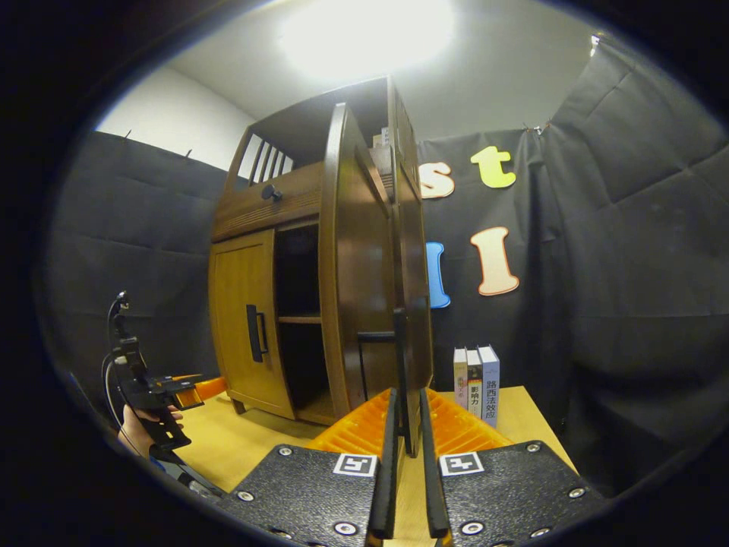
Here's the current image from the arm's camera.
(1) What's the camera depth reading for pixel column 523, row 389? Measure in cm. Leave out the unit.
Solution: 59.7
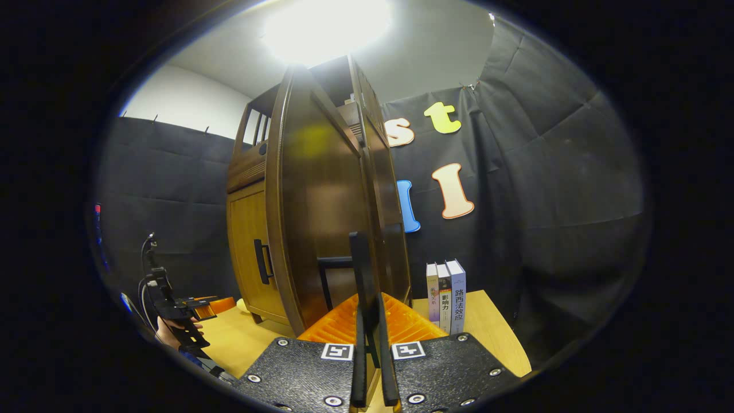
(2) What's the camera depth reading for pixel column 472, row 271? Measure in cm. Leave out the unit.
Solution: 77.4
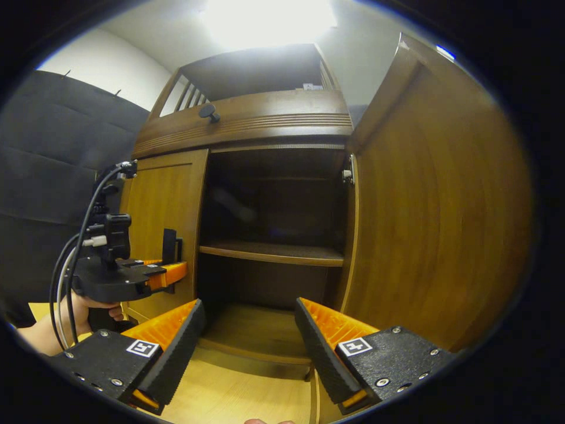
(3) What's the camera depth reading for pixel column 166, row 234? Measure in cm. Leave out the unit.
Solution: 30.0
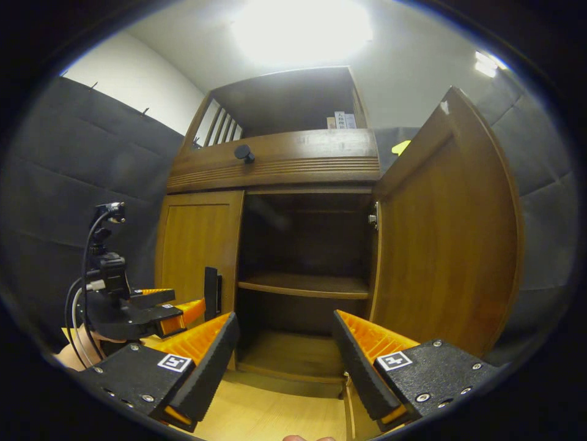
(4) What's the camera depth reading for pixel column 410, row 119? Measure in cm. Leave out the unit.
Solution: 110.7
